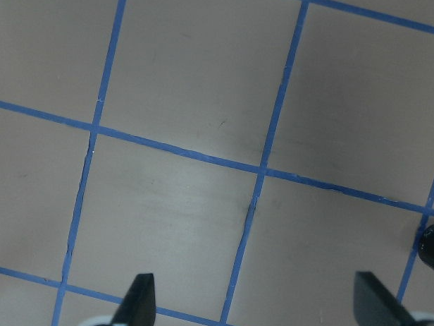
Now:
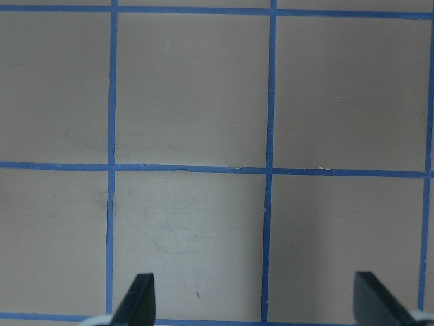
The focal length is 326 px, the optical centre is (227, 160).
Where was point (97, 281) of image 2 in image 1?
[219, 285]
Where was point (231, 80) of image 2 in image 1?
[414, 106]
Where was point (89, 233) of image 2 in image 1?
[222, 234]
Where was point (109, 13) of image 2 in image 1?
[300, 1]
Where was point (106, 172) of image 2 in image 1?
[255, 175]
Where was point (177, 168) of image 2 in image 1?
[331, 187]
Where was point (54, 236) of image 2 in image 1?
[184, 229]
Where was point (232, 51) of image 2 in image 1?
[423, 74]
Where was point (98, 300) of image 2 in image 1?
[216, 305]
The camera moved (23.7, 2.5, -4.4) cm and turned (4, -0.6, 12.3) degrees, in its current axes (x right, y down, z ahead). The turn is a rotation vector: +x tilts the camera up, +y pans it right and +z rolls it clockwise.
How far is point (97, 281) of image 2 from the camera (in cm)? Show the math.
In image 1: (219, 285)
Lens distortion: small
Corrected for the turn = (219, 285) rotated by (-4, 0.6, -12.3) degrees = (252, 310)
Parallax in x = 252 − 97 = 155 px
Pixels from centre = 252 − 227 = 25 px
Depth = (focal length × move right − pixels from centre × move ahead) ÷ parallax = (326 × 23.7 − 25 × (-4.4)) ÷ 155 = (7726.2 − (-110)) ÷ 155 = 7836.2 ÷ 155 = 50.6 cm
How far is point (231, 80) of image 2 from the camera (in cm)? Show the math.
In image 1: (414, 106)
Lens distortion: small
Corrected for the turn = (414, 106) rotated by (-4, 0.6, -12.3) degrees = (403, 90)
Parallax in x = 403 − 231 = 172 px
Pixels from centre = 403 − 227 = 176 px
Depth = (focal length × move right − pixels from centre × move ahead) ÷ parallax = (326 × 23.7 − 176 × (-4.4)) ÷ 172 = (7726.2 − (-774.4)) ÷ 172 = 8500.6 ÷ 172 = 49.4 cm
